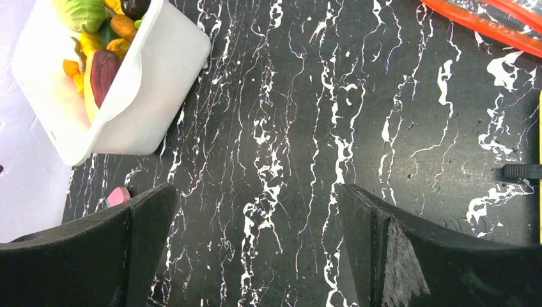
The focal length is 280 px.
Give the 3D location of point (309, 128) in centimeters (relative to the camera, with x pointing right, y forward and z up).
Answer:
(5.3, 39.4, 3.9)

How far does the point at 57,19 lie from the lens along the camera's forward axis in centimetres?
61.0

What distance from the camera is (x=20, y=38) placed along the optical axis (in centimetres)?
62.8

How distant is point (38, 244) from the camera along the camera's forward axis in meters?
0.07

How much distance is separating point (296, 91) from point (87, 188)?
57.4cm

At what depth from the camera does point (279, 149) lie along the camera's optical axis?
413 mm

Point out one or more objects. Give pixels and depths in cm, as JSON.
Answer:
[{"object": "zipper", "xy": [486, 26], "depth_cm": 29.4}]

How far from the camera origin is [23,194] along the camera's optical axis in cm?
67.3

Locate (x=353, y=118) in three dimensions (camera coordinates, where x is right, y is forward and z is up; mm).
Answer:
(108, 363, 50)

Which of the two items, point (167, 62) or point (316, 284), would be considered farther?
point (167, 62)

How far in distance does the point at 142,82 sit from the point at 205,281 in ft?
1.09

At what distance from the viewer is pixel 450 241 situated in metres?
0.07

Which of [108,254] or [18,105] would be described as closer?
[108,254]

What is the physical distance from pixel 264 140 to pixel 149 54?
213 millimetres

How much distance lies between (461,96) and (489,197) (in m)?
0.11

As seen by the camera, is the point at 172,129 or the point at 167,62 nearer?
the point at 167,62

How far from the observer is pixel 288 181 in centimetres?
40.0

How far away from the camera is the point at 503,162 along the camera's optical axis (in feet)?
0.92
